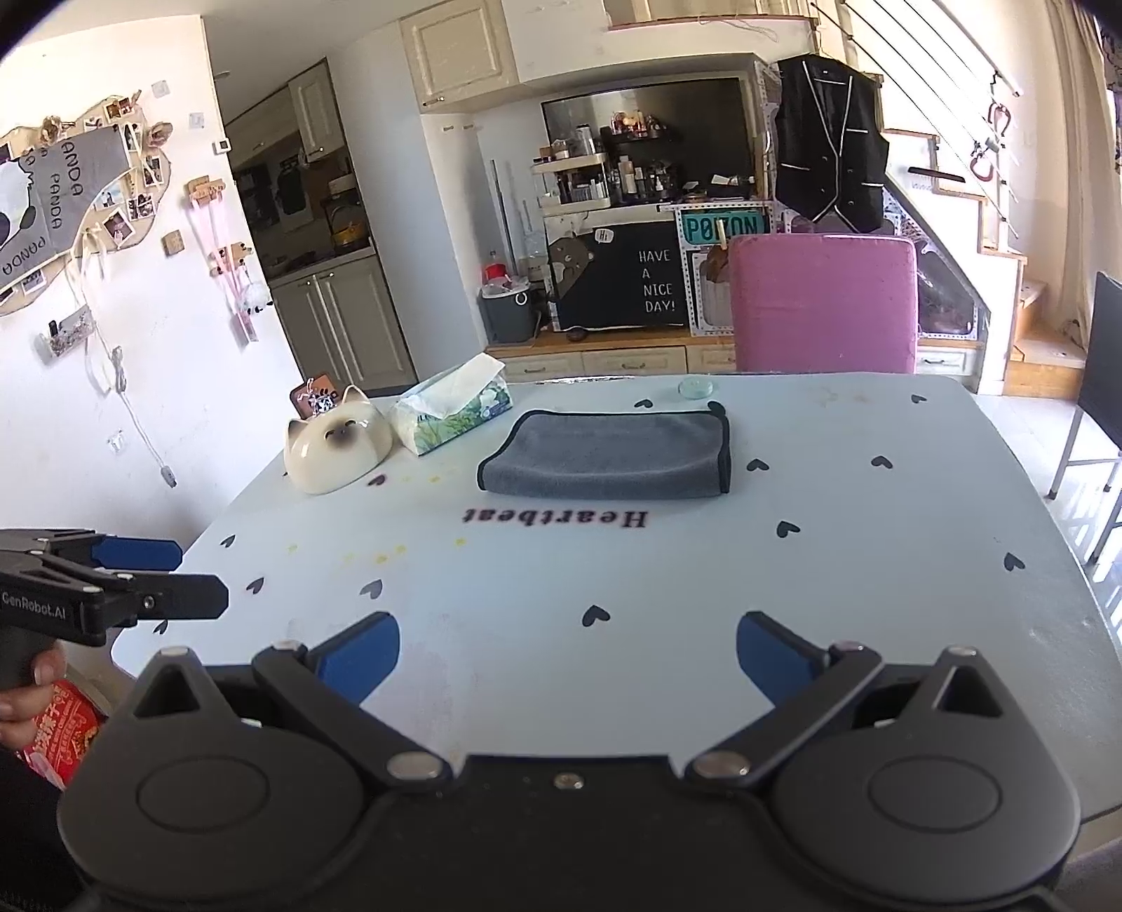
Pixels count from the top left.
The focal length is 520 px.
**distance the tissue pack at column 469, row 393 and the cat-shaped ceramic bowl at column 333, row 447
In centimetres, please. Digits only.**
22.1

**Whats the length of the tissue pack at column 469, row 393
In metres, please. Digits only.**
0.185

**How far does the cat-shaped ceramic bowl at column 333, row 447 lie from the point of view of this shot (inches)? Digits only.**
27.9

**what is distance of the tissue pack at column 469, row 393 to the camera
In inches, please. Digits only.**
30.3

